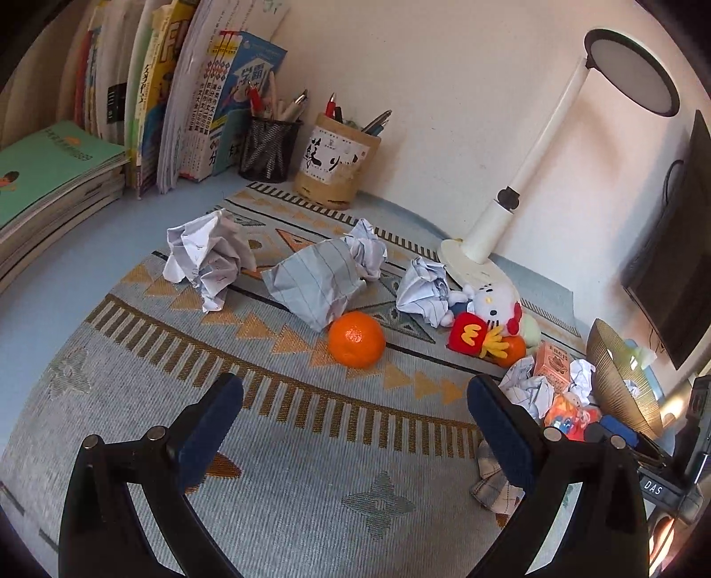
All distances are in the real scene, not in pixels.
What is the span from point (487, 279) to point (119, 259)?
445 mm

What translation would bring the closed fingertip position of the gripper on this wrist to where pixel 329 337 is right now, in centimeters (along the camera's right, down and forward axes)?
(-1.4, -0.8, 4.6)

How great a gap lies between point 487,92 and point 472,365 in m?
0.407

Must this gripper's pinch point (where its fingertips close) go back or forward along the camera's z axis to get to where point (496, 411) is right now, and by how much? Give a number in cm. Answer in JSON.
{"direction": "back", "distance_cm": 5.2}

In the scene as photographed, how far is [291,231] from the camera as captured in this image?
291 millimetres

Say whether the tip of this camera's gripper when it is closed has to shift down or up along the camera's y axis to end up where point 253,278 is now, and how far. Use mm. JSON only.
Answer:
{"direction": "up", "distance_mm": 50}

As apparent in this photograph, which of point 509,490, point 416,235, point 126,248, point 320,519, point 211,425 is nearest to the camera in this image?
point 211,425

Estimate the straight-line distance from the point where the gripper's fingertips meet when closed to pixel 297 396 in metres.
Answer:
0.049

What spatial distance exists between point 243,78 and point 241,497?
1.370ft

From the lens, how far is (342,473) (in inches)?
5.06

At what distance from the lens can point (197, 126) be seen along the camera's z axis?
0.819 ft

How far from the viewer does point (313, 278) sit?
18.2 centimetres

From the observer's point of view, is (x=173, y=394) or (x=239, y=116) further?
(x=239, y=116)

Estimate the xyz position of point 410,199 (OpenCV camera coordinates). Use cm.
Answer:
(9.8, -16.6, 43.7)

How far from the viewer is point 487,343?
8.96 inches

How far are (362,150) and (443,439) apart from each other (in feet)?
1.099

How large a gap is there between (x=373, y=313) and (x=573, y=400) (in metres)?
0.247

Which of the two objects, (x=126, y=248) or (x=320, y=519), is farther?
(x=126, y=248)

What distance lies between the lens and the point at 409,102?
13.29 inches

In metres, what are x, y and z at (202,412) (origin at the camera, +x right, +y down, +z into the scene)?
(-0.048, 0.037, 0.073)

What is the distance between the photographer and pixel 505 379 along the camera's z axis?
0.727 feet

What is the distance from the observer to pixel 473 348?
0.768ft

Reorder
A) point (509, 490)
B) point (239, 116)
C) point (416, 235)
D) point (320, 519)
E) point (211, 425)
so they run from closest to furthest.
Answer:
point (211, 425) < point (320, 519) < point (509, 490) < point (239, 116) < point (416, 235)

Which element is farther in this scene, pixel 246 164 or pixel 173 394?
pixel 246 164

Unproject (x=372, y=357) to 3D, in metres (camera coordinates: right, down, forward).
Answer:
(0.013, 0.039, 0.172)

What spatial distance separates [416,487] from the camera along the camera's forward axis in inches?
5.26

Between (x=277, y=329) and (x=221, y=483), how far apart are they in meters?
0.112
